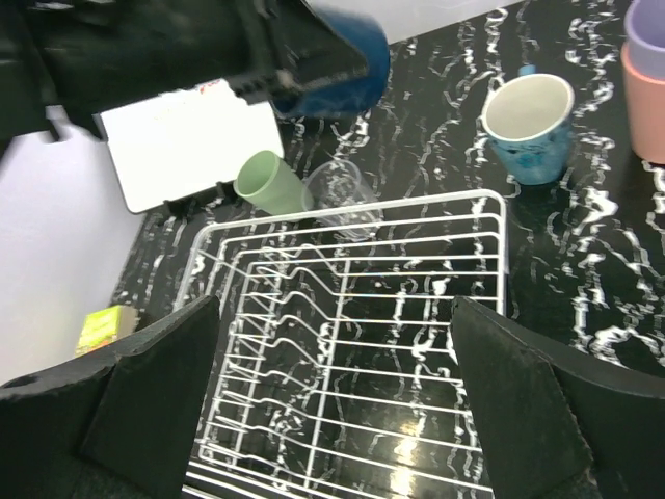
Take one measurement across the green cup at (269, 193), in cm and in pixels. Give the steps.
Physical size ≈ 7.1 cm
Endpoints: (257, 206), (292, 171)
Size in pixels = √((292 - 257)² + (206 - 171)²) = 49 px
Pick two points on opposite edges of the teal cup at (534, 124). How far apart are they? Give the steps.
Physical size ≈ 8.0 cm
Endpoints: (482, 123), (570, 126)
Size in pixels = √((570 - 482)² + (126 - 123)²) = 88 px
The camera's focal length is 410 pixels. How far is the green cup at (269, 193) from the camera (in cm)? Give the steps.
Distance = focal length · physical size / size in pixels = 410 · 7.1 / 49 = 59.4 cm
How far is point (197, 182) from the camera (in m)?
0.759
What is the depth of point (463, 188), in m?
0.513
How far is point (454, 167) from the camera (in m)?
0.532
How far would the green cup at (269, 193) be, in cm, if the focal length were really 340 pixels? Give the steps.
Distance = focal length · physical size / size in pixels = 340 · 7.1 / 49 = 49.3 cm
